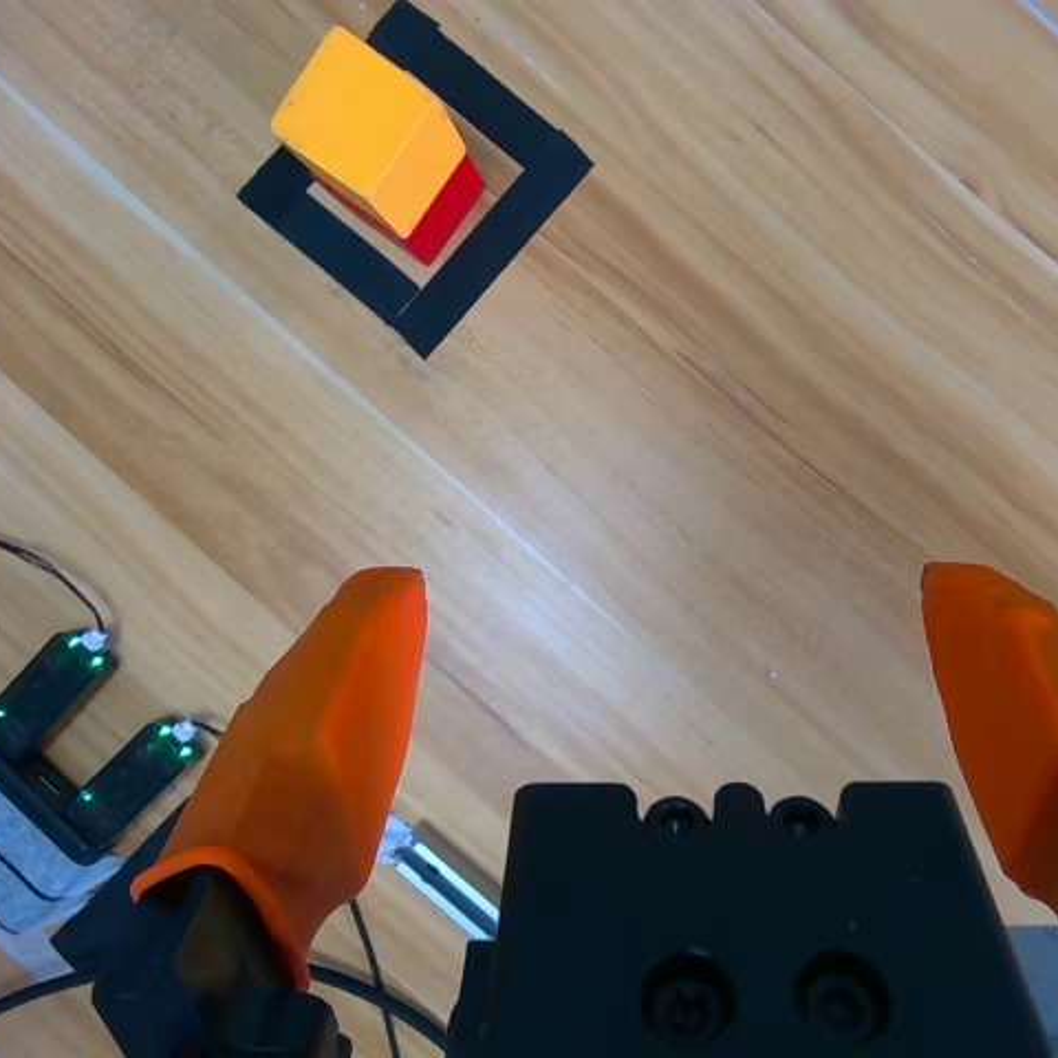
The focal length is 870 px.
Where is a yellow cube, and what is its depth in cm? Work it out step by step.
Position in the image: (360, 120)
Edge pixels: (332, 185), (410, 76)
Apparent size = √((410 - 332)² + (185 - 76)²) = 134 px
Physical size ≈ 4.1 cm
Distance = focal length × physical size / apparent size = 870 × 4.1 / 134 = 26.6 cm
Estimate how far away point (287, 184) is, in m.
0.345
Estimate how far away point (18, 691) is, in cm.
34.6
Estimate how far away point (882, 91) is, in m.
0.333
